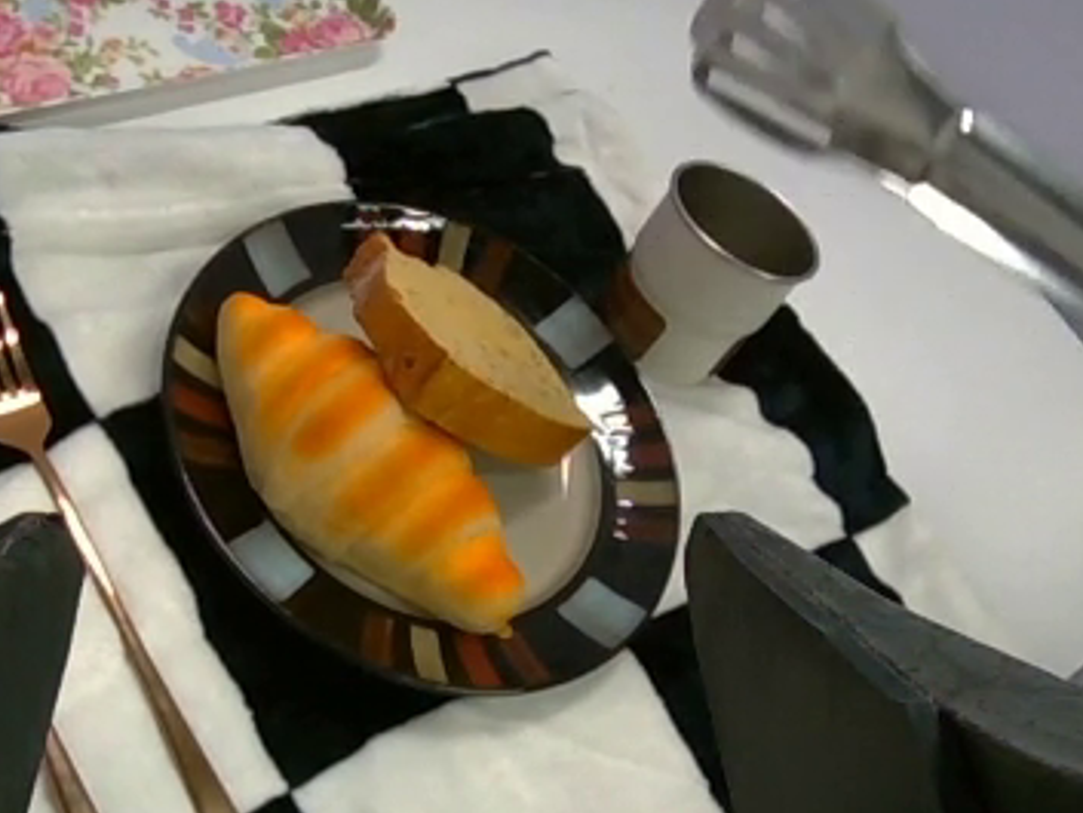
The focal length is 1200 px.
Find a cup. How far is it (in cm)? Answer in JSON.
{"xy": [725, 250], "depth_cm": 51.3}
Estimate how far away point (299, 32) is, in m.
0.618
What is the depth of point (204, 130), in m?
0.518
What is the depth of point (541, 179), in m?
0.610
